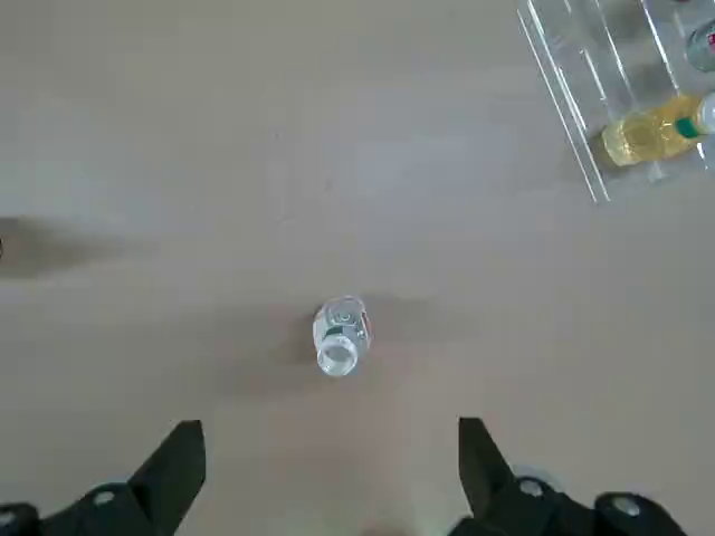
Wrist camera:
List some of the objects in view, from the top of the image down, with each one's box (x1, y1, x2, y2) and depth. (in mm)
clear plastic tray: [518, 0, 715, 202]; 583 mm
yellow liquid bottle: [601, 93, 715, 166]; 459 mm
clear plastic bottle: [313, 296, 373, 376]; 475 mm

